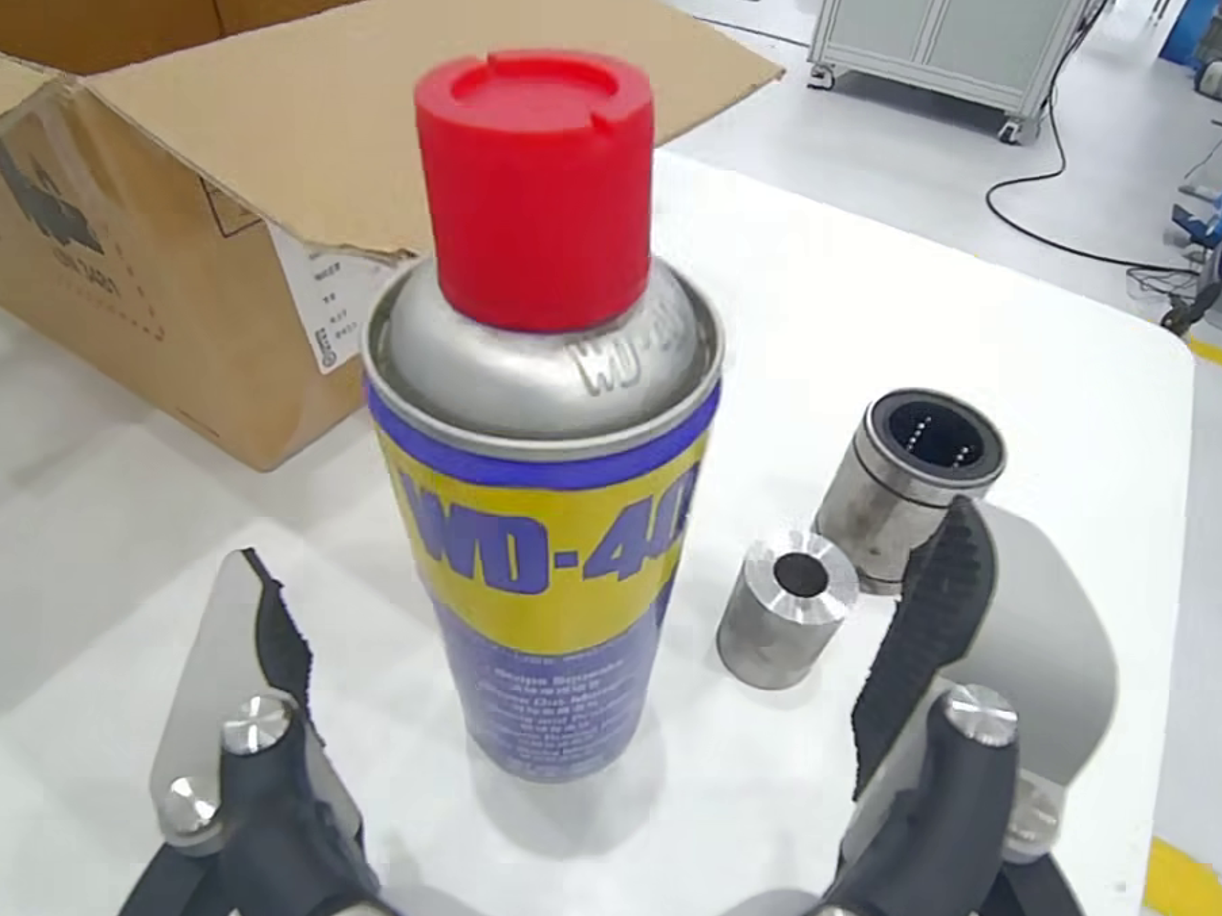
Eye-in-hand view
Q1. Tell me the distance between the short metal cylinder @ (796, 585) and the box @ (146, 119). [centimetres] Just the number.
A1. 23.1

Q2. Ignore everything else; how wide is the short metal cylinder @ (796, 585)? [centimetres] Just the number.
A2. 3.6

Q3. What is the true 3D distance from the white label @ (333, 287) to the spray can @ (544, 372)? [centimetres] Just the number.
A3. 22.2

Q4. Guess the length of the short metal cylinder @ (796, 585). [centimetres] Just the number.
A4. 5.9

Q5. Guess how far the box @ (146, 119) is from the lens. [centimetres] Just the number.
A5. 16.5

